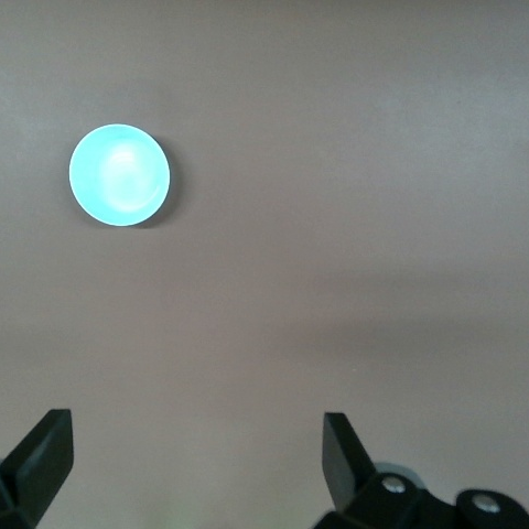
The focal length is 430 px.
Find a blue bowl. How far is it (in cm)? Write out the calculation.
Pixel: (119, 175)
Endpoints: (68, 175), (170, 175)
Span in the image = 170 - 68 = 102 px
Real span ~ 12.2 cm
Depth = focal length * real span / span in the image = 430 * 12.2 / 102 = 51.4 cm
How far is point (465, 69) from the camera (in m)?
0.536
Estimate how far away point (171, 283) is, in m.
0.577
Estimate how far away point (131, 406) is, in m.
0.607
